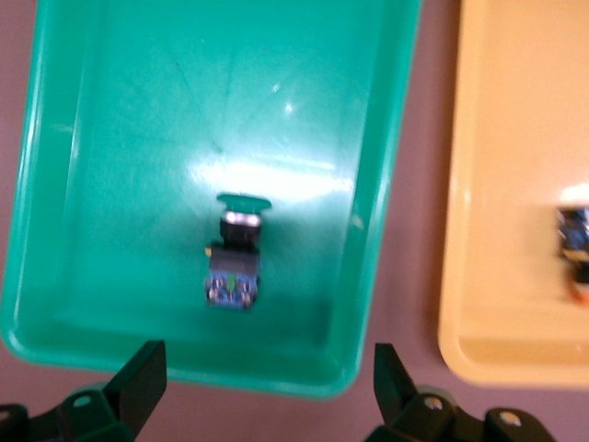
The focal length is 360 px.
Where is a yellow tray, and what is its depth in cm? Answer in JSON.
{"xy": [513, 329], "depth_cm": 28.7}
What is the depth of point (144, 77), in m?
0.259
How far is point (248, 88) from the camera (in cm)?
26.5
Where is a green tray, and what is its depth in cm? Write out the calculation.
Position in the image: (167, 105)
Edge pixels: (21, 156), (387, 201)
Size in pixels = √((387 − 21)² + (201 − 156)²) = 369 px
True size ≈ 24.7 cm
Depth = focal length × true size / size in pixels = 360 × 24.7 / 369 = 24.1 cm
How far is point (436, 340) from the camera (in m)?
0.284
